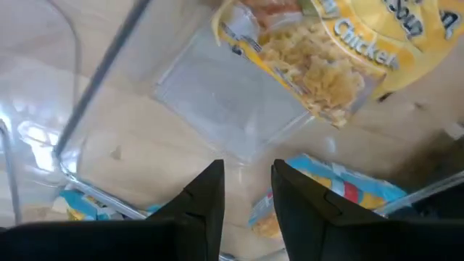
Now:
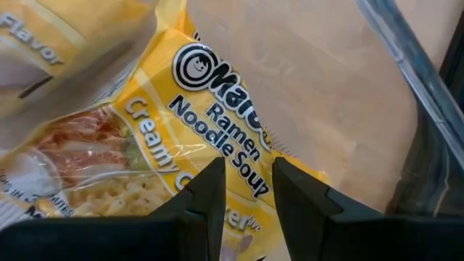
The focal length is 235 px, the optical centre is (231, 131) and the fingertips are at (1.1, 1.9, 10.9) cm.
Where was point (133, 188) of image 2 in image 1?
[302, 31]
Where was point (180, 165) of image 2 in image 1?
[341, 12]
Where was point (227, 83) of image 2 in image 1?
out of view
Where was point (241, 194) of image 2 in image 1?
[393, 36]
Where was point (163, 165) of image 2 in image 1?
[329, 12]
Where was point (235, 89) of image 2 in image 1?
out of view
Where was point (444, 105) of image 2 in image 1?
out of view
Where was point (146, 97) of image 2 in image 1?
out of view
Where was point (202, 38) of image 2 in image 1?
out of view
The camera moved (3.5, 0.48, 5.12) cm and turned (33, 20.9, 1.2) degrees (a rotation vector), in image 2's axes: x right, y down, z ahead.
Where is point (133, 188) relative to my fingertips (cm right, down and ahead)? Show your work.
Match in image 1: (302, 31)
Lens distortion: small
With the camera's turn undone = (302, 31) rotated by (-33, -20.9, -1.2) degrees = (210, 174)
Shift in x = 210 - 133 = 77 px
Pixels from centre = 210 - 231 = -21 px
Depth = (focal length * move right - pixels from centre * move ahead) / shift = (235 * 3.5 - (-21) * 5.12) / 77 = (822.5 - (-107.52)) / 77 = 930.02 / 77 = 12.1 cm
Right of the camera = (x - centre x) * depth / focal length = (133 - 231) * 12.1 / 235 = -5.0 cm
Down from the camera = (y - centre y) * depth / focal length = (188 - 131) * 12.1 / 235 = 2.9 cm
From the fingertips = (right, down, depth) - fingertips = (-5.0, 2.9, 12.1) - (1.1, 1.9, 10.9) = (-6.1, 1.0, 1.2) cm
If I closed now, would that point be between the fingertips? no
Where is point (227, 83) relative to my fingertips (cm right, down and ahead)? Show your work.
Match in image 1: out of view, so can't triangulate
Depth ≈ 11.2 cm
Right of the camera = (x - centre x) * depth / focal length = (227 - 231) * 11.2 / 235 = -0.2 cm
Down from the camera = (y - centre y) * depth / focal length = (83 - 131) * 11.2 / 235 = -2.3 cm
From the fingertips = (right, down, depth) - fingertips = (-0.2, -2.3, 11.2) - (1.1, 1.9, 10.9) = (-1.3, -4.2, 0.3) cm
If I closed now, would that point be between the fingertips? no
